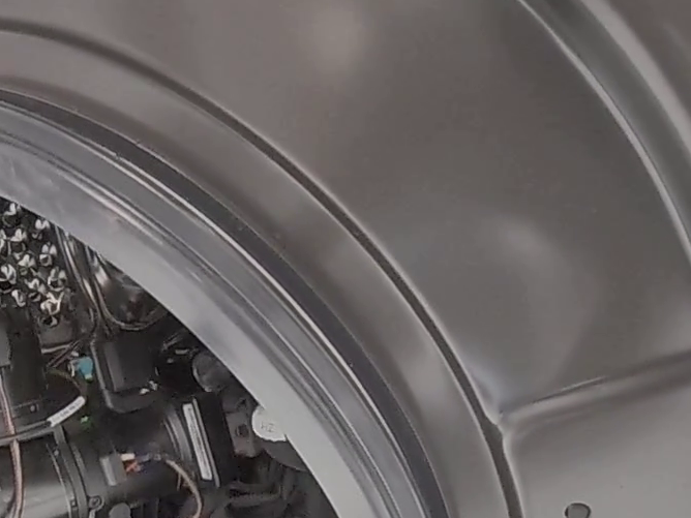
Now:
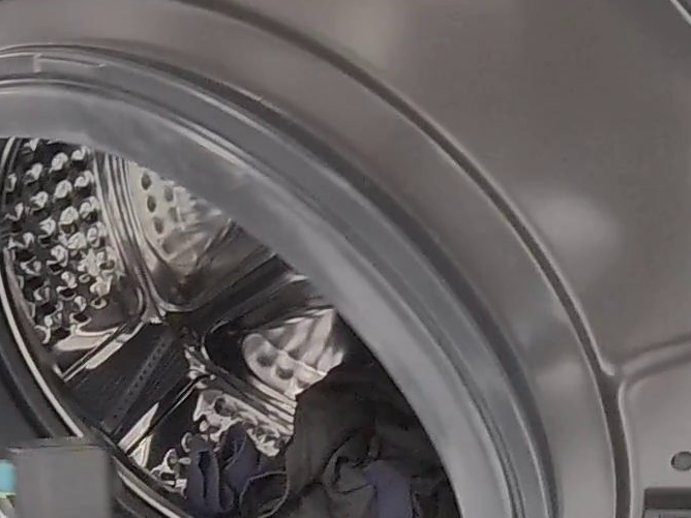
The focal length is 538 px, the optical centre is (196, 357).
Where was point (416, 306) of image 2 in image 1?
[293, 354]
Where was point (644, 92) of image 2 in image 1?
[518, 136]
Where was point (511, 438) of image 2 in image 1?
[400, 487]
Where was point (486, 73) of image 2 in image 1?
[352, 119]
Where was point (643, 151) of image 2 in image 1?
[519, 199]
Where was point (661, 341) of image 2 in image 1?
[548, 393]
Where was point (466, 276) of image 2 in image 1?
[343, 325]
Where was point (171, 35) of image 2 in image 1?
[54, 78]
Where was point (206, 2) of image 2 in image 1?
[84, 46]
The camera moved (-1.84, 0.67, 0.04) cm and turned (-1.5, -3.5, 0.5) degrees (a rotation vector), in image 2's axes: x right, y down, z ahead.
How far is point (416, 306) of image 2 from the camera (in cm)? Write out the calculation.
In image 1: (293, 354)
Lens distortion: too large to triangulate
Estimated depth ~ 10.2 cm
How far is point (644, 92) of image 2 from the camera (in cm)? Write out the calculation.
In image 1: (518, 136)
Lens distortion: too large to triangulate
Estimated depth ~ 6.0 cm
